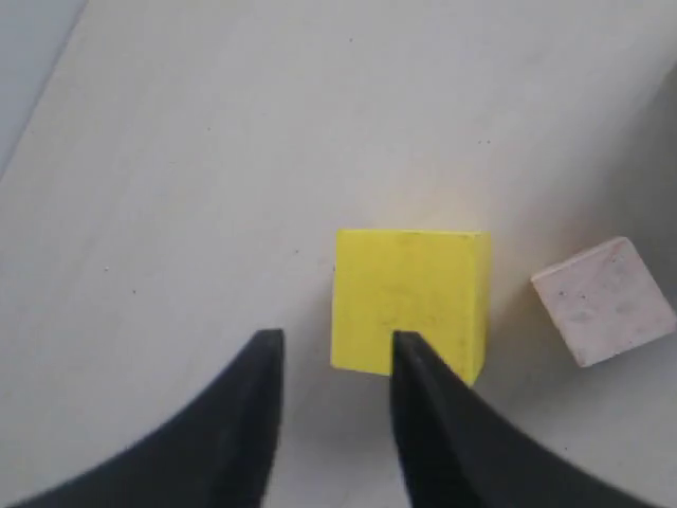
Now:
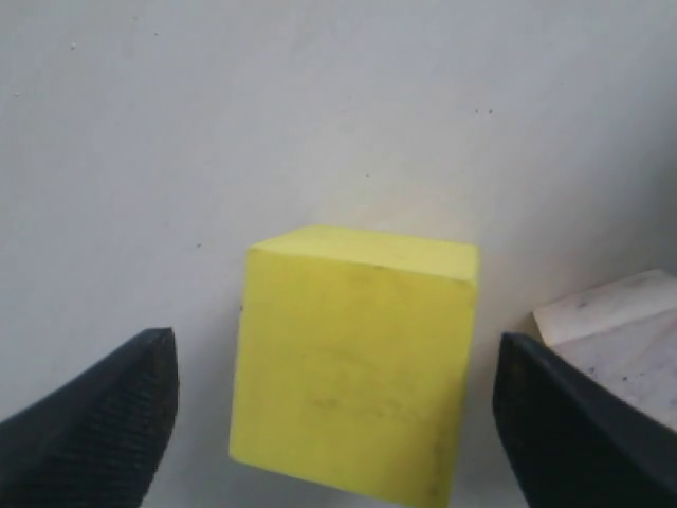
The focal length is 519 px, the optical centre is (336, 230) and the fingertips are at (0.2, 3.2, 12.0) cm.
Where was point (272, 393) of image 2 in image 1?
[356, 318]
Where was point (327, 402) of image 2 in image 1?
[390, 321]
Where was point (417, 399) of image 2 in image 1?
[445, 313]
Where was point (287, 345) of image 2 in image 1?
[363, 287]
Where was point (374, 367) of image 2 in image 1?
[418, 296]
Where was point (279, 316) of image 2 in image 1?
[357, 269]
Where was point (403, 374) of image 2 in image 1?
[436, 298]
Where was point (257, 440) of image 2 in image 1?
[348, 352]
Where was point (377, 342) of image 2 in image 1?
[418, 279]
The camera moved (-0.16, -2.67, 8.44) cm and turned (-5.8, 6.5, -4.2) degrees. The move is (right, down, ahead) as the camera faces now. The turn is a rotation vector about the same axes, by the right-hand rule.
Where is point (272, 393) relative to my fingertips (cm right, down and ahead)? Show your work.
In image 1: (356, 318)
Lens distortion: small
Without the rotation = (356, 318) rotated by (5.8, -6.5, 4.2) degrees = (293, 264)
Shift in y = 264 - 393 = -129 px
Pixels from centre = 264 - 230 = 34 px
Depth = (focal length * move down - pixels from centre * move ahead) / shift = (519 * (-2.67) - 34 * 8.44) / (-129) = (-1385.73 - 286.96) / (-129) = -1672.69 / (-129) = 13.0 cm
Right of the camera = (x - centre x) * depth / focal length = (272 - 336) * 13.0 / 519 = -1.6 cm
Down from the camera = (y - centre y) * depth / focal length = (393 - 230) * 13.0 / 519 = 4.1 cm
Offset = (right, down, depth) - fingertips = (-1.6, 4.1, 13.0) - (0.2, 3.2, 12.0) = (-1.8, 0.9, 1.0) cm
Would the fingertips close on that exact spot? maybe
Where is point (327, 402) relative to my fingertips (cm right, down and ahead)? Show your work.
In image 1: (390, 321)
Lens distortion: small
Without the rotation = (390, 321) rotated by (5.8, -6.5, 4.2) degrees = (326, 269)
Shift in y = 269 - 402 = -133 px
Pixels from centre = 269 - 230 = 39 px
Depth = (focal length * move down - pixels from centre * move ahead) / shift = (519 * (-2.67) - 39 * 8.44) / (-133) = (-1385.73 - 329.16) / (-133) = -1714.89 / (-133) = 12.9 cm
Right of the camera = (x - centre x) * depth / focal length = (327 - 336) * 12.9 / 519 = -0.2 cm
Down from the camera = (y - centre y) * depth / focal length = (402 - 230) * 12.9 / 519 = 4.3 cm
Offset = (right, down, depth) - fingertips = (-0.2, 4.3, 12.9) - (0.2, 3.2, 12.0) = (-0.4, 1.1, 0.9) cm
Would the fingertips close on that exact spot? maybe
